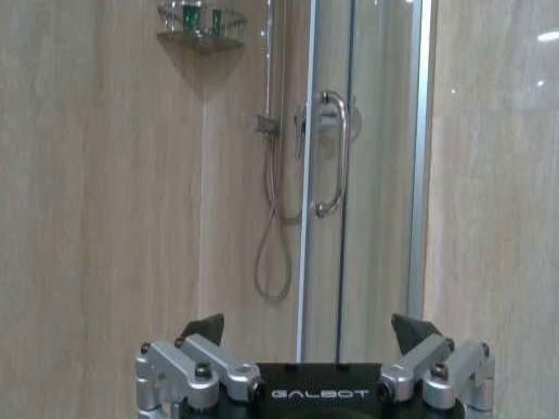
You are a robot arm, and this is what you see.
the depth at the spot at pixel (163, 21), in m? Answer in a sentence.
Seen from the camera, the spot at pixel (163, 21) lies at a depth of 1.27 metres.

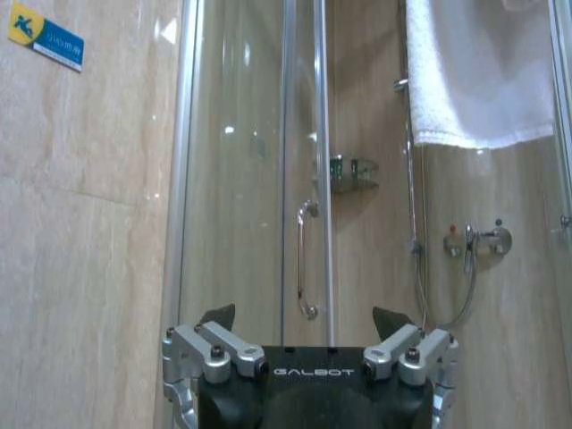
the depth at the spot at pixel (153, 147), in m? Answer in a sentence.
Seen from the camera, the spot at pixel (153, 147) lies at a depth of 0.77 metres.

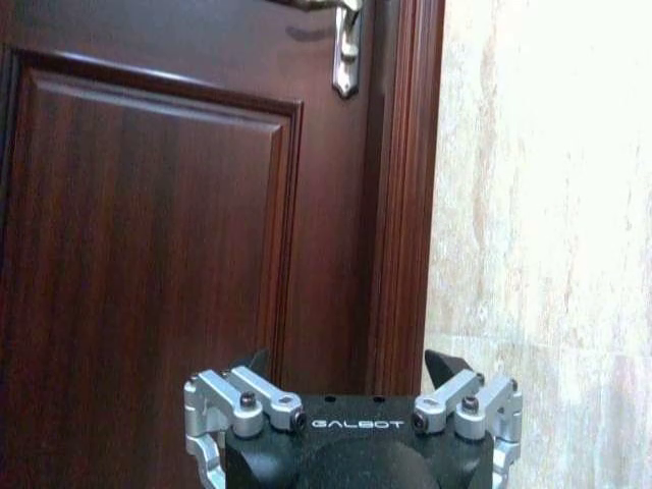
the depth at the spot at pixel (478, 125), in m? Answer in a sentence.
Seen from the camera, the spot at pixel (478, 125) lies at a depth of 0.51 metres.

